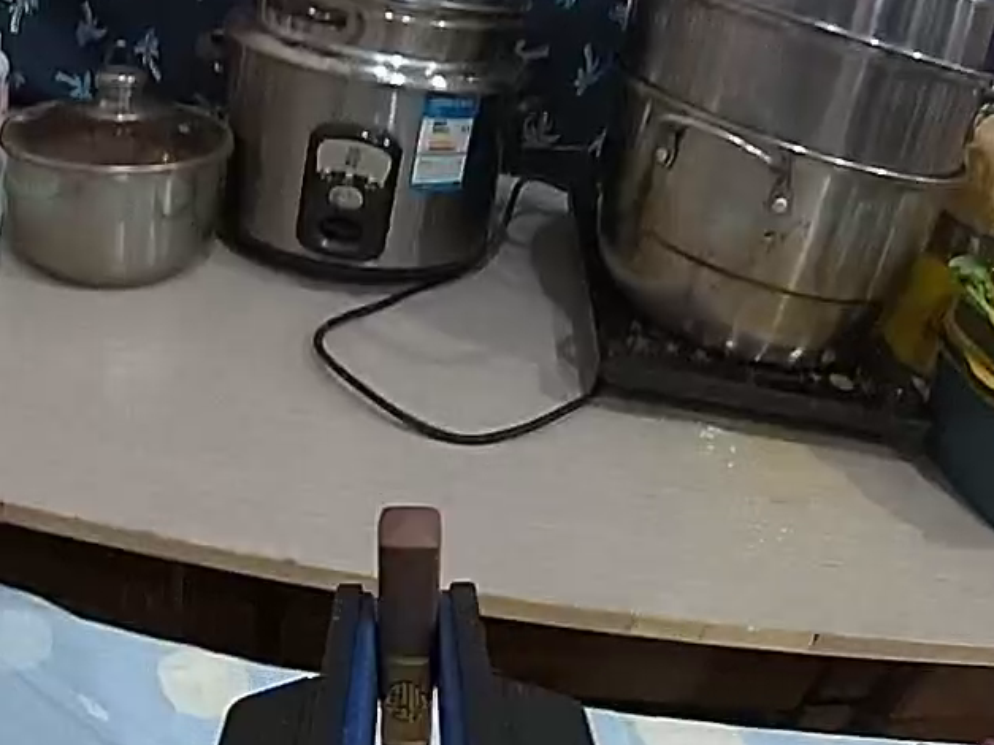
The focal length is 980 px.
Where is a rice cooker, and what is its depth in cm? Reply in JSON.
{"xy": [371, 61], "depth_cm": 69.3}
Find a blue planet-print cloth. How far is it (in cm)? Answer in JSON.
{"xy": [10, 718], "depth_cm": 41.1}
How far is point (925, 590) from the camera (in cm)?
56.2
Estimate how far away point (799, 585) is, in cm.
55.1
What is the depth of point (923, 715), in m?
0.685
